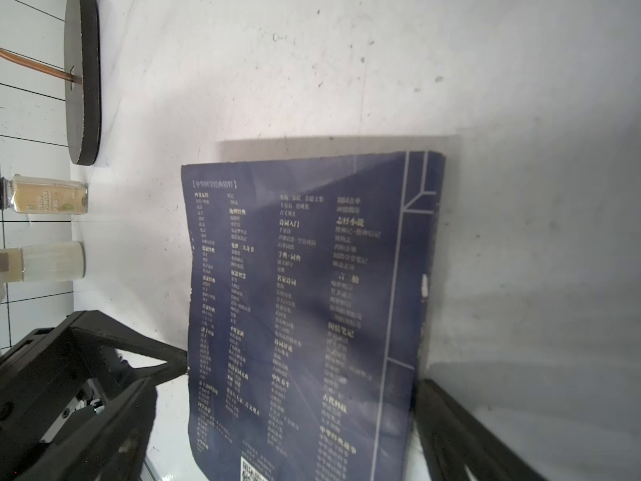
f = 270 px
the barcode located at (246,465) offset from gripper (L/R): Left 2.0 centimetres
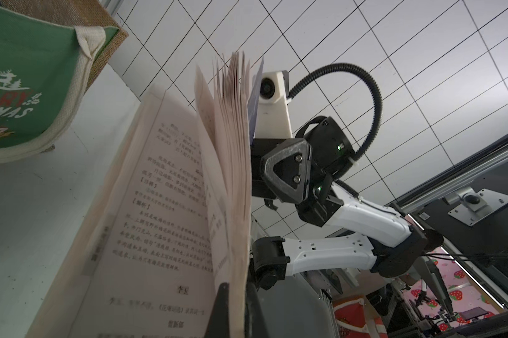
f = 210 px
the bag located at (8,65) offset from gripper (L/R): Left 19.2 centimetres
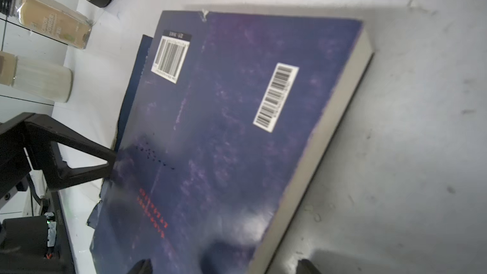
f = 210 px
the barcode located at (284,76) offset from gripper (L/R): Right 2.3 centimetres
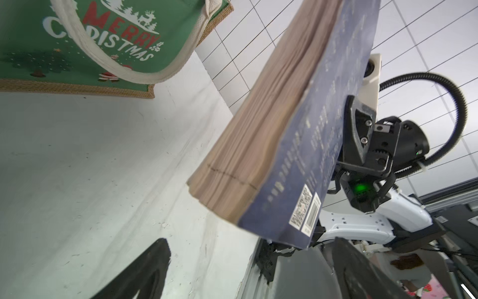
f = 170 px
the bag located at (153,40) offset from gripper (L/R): Left 12.4 centimetres
